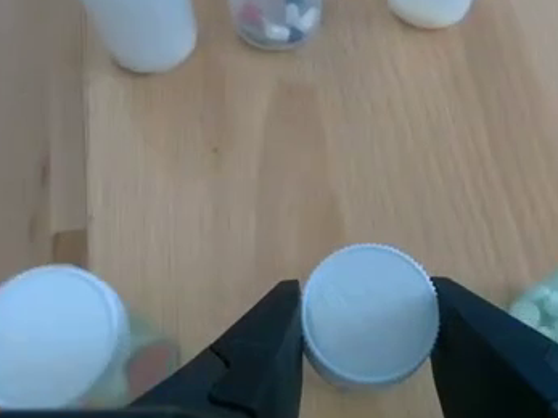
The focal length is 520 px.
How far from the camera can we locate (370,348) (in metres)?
0.094

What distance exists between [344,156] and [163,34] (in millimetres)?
72

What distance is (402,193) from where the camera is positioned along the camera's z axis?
0.565 feet

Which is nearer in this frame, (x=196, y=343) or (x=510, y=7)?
(x=196, y=343)

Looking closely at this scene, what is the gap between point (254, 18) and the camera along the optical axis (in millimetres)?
177

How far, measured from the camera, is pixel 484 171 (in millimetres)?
174

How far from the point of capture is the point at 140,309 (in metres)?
0.160

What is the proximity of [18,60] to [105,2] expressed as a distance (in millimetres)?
256

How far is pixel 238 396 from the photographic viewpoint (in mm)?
61

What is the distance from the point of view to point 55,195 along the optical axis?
338 mm

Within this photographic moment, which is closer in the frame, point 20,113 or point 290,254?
point 290,254

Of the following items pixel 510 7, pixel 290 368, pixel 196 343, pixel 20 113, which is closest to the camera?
pixel 290 368

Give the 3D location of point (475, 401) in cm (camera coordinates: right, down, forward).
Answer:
(3.0, 2.9, 7.6)

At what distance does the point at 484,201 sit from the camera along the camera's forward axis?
0.170 metres

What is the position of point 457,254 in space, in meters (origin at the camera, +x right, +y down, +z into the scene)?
(0.058, 0.015, 0.164)

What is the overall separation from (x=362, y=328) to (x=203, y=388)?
40 millimetres

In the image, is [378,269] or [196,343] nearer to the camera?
[378,269]

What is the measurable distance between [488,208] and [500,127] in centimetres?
3.3

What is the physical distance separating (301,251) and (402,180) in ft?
0.140

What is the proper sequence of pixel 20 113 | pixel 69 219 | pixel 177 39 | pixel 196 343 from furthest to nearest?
pixel 20 113 > pixel 69 219 > pixel 177 39 > pixel 196 343

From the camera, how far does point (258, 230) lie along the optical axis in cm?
16.8

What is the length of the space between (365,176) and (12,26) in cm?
32.8

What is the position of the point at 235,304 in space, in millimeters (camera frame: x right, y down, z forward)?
(-13, 29, 160)
